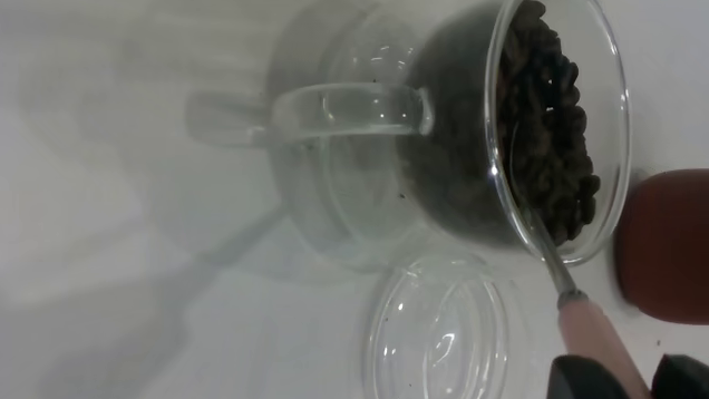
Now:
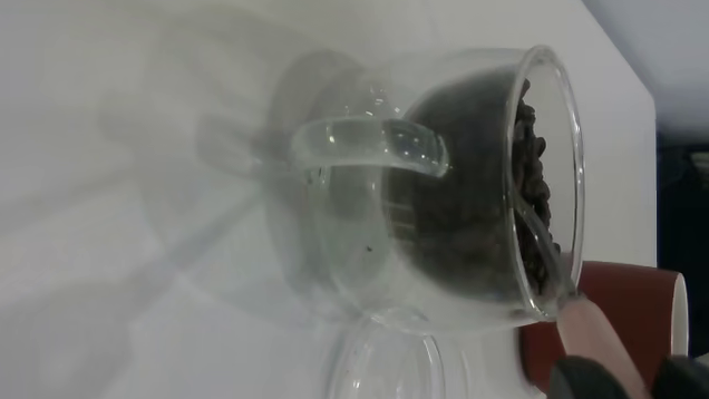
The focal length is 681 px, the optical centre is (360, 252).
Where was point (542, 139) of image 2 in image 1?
[574, 65]
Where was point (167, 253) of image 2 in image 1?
[169, 236]
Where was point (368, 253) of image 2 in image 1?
[401, 200]
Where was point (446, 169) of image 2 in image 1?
[431, 124]
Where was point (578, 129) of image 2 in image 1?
[614, 50]
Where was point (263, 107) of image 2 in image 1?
[261, 72]
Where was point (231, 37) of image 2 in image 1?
[215, 6]
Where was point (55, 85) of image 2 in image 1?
[25, 96]
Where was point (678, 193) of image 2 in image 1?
out of view
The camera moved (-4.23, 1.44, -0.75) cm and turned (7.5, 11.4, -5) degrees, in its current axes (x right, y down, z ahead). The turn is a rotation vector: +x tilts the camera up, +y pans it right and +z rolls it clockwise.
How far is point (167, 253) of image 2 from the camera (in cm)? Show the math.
Match in image 1: (169, 236)
Lens distortion: small
Corrected for the turn = (169, 236) rotated by (-7.5, -11.4, 5) degrees = (9, 304)
Disparity in x = 9 - 167 = -158 px
Pixels from centre = 9 - 360 = -351 px
Depth = (focal length × move right - pixels from centre × move ahead) / disparity = (681 × (-4.23) - (-351) × (-0.75)) / (-158) = (-2880.63 - 263.25) / (-158) = -3143.88 / (-158) = 19.9 cm
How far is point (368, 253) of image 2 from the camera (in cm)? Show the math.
Match in image 1: (401, 200)
Lens distortion: small
Corrected for the turn = (401, 200) rotated by (-7.5, -11.4, 5) degrees = (265, 287)
Disparity in x = 265 - 368 = -103 px
Pixels from centre = 265 - 360 = -95 px
Depth = (focal length × move right - pixels from centre × move ahead) / disparity = (681 × (-4.23) - (-95) × (-0.75)) / (-103) = (-2880.63 - 71.25) / (-103) = -2951.88 / (-103) = 28.7 cm
